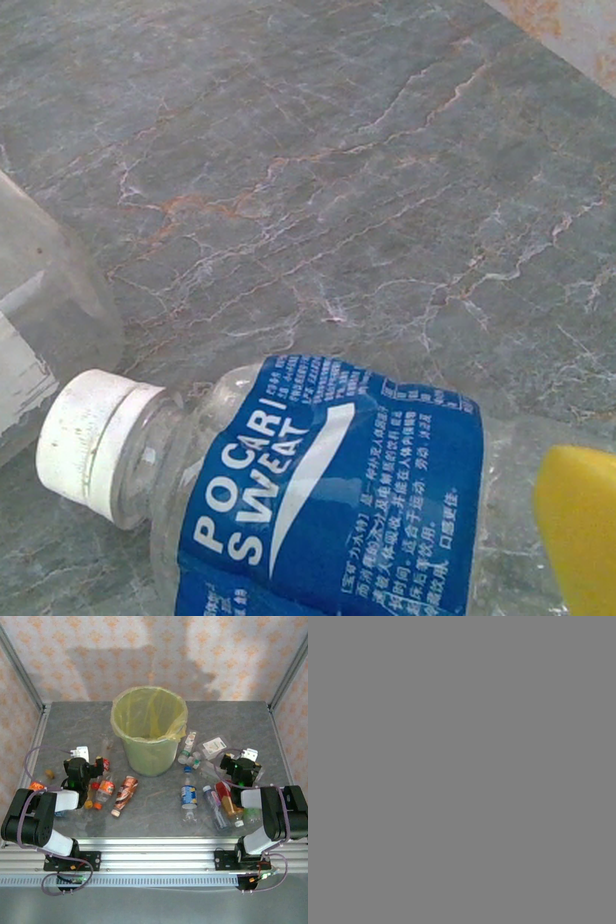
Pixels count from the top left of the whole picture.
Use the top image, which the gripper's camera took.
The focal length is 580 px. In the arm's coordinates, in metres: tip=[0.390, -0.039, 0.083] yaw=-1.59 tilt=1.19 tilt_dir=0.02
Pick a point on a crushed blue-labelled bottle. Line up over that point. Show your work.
Crushed blue-labelled bottle: pixel (329, 499)
Going straight down, the gripper lands at: (253, 496)
Error right in the picture ≈ 0.013 m
Error up in the picture ≈ -0.001 m
Picture right, in the arm's axes = (cos(yaw), sin(yaw)) = (cos(-1.59), sin(-1.59)) = (-0.019, -1.000)
Picture up, in the arm's axes = (-sin(yaw), cos(yaw)) = (1.000, -0.019)
Move = error right × picture right + error up × picture up = 0.013 × (-0.019, -1.000) + (-0.001) × (1.000, -0.019) = (-0.001, -0.013) m
Target = tip + move = (0.390, -0.039) + (-0.001, -0.013) = (0.389, -0.052) m
Distance to move = √((-0.001)² + (-0.013)²) = 0.013 m
Lined up before moving (within 0.02 m)? 0.013 < 0.02, so yes
